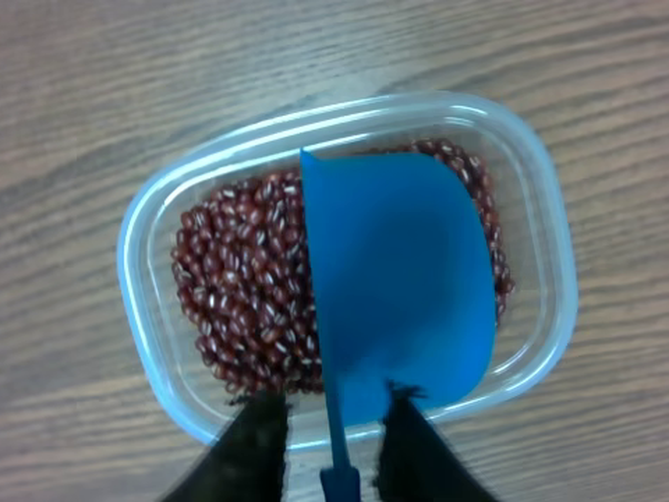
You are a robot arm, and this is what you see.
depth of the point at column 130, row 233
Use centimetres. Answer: Depth: 15.9 cm.
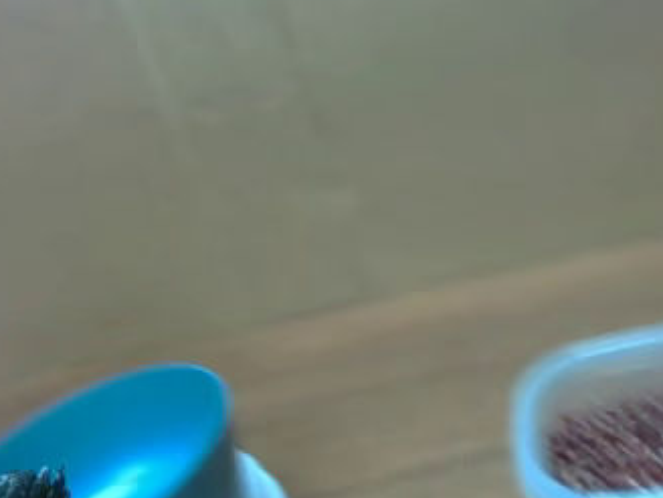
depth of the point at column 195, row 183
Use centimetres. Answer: Depth: 66.6 cm.
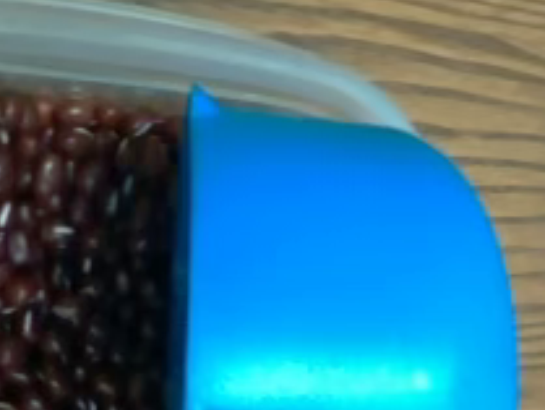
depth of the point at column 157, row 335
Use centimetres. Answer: Depth: 17.3 cm.
